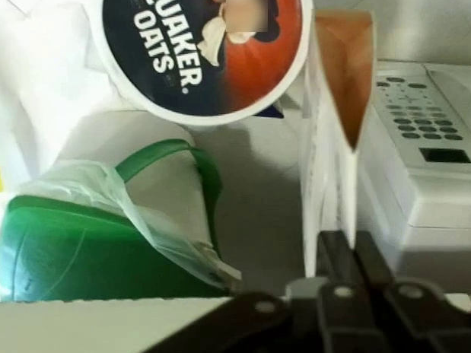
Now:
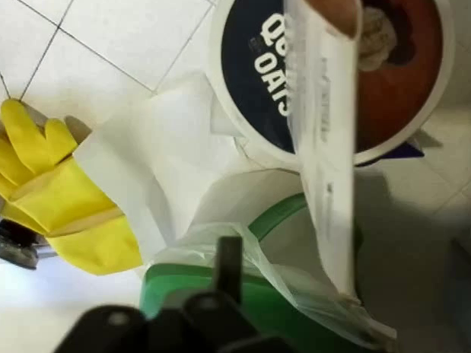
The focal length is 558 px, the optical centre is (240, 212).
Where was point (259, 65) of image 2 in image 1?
[139, 21]
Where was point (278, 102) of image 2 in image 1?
[153, 58]
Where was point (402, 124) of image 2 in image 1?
[261, 94]
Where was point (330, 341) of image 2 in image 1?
[180, 278]
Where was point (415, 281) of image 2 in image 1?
[265, 228]
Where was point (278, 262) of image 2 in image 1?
[141, 203]
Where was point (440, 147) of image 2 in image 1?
[299, 110]
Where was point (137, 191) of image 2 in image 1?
[1, 116]
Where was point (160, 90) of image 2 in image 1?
[33, 15]
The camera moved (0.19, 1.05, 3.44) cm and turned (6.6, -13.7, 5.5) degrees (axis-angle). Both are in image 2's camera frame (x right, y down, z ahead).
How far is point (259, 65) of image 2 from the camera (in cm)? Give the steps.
In image 1: (139, 21)
Lens distortion: small
Corrected for the turn = (139, 21) rotated by (-6.6, 13.7, -5.5) degrees = (261, 97)
Disparity in y = 97 - 65 = 32 px
Pixels from centre = 97 - 212 = -115 px
Depth = (focal length * move down - pixels from centre * move ahead) / disparity = (558 * 1.05 - (-115) * 3.44) / 32 = (585.9 - (-395.6)) / 32 = 981.5 / 32 = 30.7 cm
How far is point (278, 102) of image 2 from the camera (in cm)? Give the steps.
In image 1: (153, 58)
Lens distortion: small
Corrected for the turn = (153, 58) rotated by (-6.6, 13.7, -5.5) degrees = (277, 129)
Disparity in y = 129 - 102 = 27 px
Pixels from centre = 129 - 212 = -83 px
Depth = (focal length * move down - pixels from centre * move ahead) / disparity = (558 * 1.05 - (-83) * 3.44) / 27 = (585.9 - (-285.52)) / 27 = 871.42 / 27 = 32.3 cm
